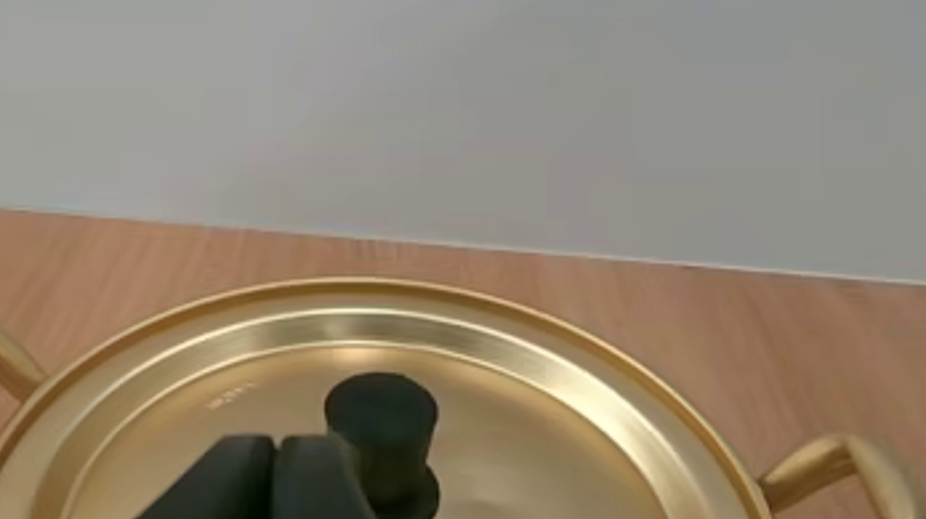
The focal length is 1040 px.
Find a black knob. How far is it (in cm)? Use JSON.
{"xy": [381, 427], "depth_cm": 21.4}
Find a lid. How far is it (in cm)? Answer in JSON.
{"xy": [589, 512], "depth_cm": 22.9}
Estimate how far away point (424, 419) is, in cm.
21.7
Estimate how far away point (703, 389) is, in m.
0.38
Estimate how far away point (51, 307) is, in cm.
38.8
